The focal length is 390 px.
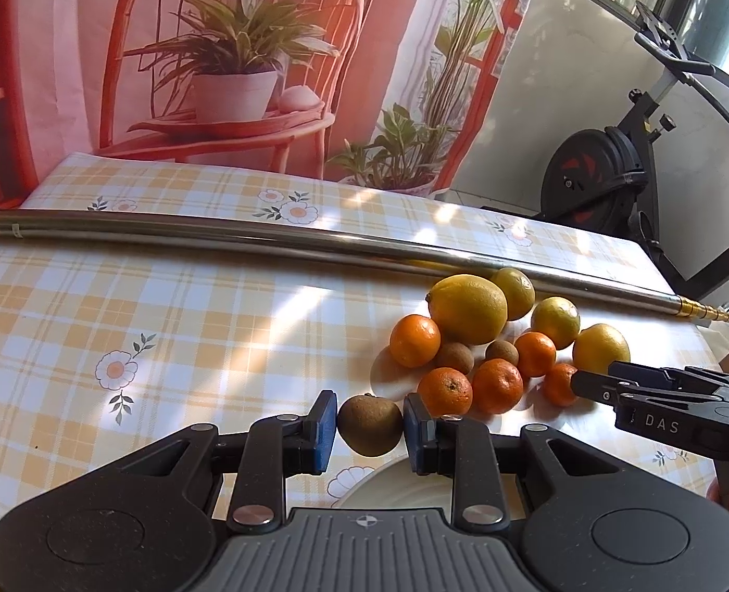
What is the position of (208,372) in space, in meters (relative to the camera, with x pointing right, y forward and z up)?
(-0.104, 0.241, -0.050)

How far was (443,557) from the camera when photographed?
4.8cm

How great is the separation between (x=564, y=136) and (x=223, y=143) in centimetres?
136.9

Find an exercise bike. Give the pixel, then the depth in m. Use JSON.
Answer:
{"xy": [630, 164], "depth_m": 0.959}

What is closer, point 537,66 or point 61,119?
point 61,119

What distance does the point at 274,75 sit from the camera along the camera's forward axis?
537mm

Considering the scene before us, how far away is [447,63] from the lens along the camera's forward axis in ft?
2.438

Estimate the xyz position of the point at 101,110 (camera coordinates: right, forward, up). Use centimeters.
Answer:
(-36.1, 40.1, 25.9)

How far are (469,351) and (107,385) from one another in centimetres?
25.7

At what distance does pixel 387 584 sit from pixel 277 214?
0.366 m

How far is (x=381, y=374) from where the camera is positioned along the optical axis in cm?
27.4

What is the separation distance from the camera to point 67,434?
0.180m

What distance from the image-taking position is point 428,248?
343 millimetres

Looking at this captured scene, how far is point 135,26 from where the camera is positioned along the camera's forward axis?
344 millimetres

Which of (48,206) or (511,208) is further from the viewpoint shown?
(511,208)

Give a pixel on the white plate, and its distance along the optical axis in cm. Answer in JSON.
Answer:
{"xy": [401, 486], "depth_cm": 19.9}

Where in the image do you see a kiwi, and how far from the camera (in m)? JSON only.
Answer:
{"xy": [369, 426], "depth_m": 0.135}

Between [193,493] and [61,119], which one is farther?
[61,119]

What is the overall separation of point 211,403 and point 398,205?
12.32 inches

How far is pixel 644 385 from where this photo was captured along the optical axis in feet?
0.762
